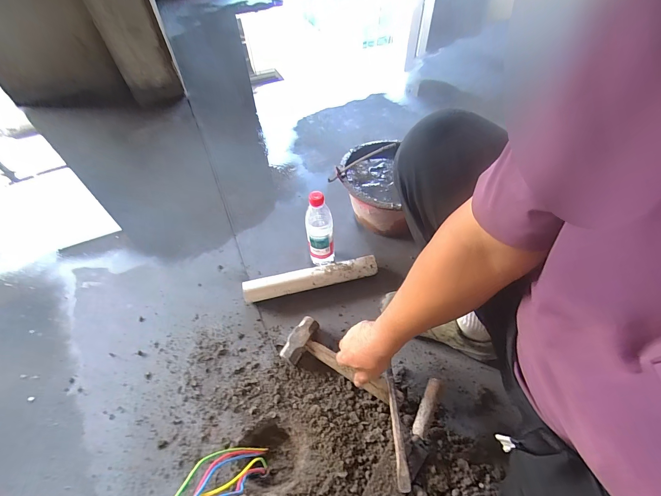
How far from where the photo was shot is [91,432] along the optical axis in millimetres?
576

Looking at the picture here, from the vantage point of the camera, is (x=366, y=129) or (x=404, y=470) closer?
(x=404, y=470)

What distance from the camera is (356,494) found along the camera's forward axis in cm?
50.5

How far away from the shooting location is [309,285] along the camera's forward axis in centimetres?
72.8

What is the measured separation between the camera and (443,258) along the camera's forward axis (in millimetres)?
341

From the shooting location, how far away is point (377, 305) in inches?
28.39

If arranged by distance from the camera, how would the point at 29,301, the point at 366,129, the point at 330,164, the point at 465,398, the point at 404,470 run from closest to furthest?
the point at 404,470, the point at 465,398, the point at 29,301, the point at 330,164, the point at 366,129

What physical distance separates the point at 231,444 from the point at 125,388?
0.26m

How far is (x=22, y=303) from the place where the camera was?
75.5 centimetres

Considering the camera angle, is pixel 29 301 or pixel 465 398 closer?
pixel 465 398

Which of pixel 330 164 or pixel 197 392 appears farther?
pixel 330 164

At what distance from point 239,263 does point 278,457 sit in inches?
18.01

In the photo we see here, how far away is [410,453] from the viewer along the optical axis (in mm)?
525

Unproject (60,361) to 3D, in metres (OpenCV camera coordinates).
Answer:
(-0.594, 0.250, 0.661)

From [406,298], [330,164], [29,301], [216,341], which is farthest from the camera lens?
[330,164]

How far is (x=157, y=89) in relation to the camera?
130.4 cm

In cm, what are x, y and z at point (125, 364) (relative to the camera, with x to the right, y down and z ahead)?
(-44.6, 25.2, 65.3)

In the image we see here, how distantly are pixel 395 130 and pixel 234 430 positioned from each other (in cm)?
114.7

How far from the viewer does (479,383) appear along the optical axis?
0.61 metres

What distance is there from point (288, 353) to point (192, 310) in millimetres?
280

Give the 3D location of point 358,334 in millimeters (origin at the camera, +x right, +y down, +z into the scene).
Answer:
(49, 152, 527)

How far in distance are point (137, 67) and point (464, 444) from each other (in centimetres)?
172.8

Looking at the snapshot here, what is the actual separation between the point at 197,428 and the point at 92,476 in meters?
0.18
